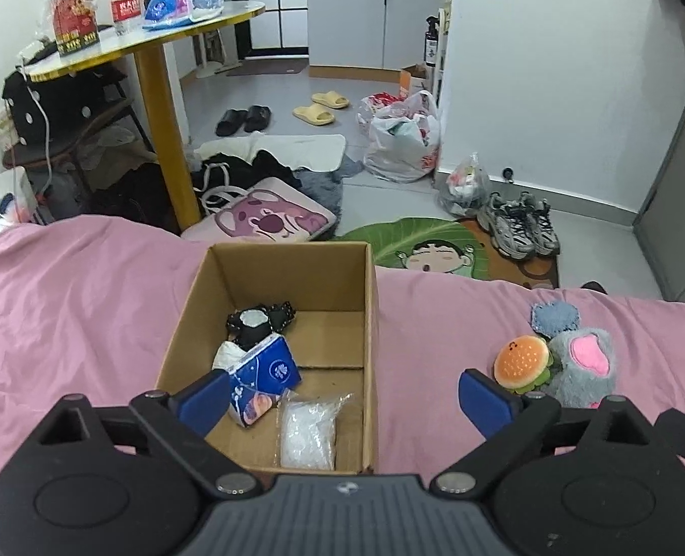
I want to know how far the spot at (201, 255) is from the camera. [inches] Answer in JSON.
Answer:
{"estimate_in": 17.2}
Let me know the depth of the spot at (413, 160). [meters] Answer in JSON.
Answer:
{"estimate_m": 1.258}
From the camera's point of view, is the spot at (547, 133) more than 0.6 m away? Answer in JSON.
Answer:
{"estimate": true}
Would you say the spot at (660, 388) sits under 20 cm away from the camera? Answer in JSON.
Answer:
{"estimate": false}
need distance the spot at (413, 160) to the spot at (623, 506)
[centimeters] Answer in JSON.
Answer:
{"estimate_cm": 131.4}
